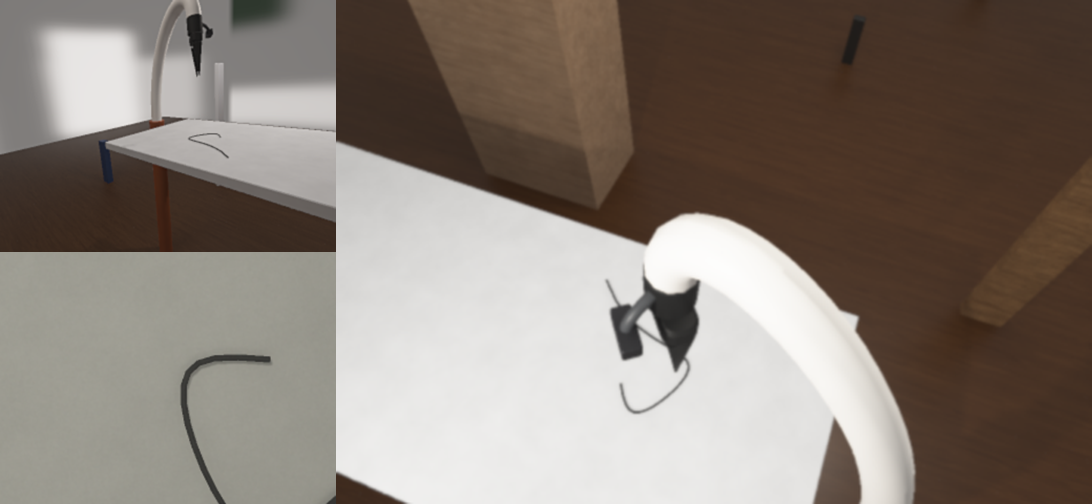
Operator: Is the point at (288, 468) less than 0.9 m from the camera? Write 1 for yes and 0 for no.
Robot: 1
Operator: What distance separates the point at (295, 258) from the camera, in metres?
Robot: 0.416
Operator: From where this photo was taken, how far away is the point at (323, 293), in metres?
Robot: 0.417
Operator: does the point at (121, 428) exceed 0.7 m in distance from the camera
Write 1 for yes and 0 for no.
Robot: 0
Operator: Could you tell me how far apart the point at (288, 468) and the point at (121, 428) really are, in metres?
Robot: 0.122
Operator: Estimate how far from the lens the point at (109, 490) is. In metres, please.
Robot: 0.402
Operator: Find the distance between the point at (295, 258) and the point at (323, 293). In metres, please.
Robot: 0.033
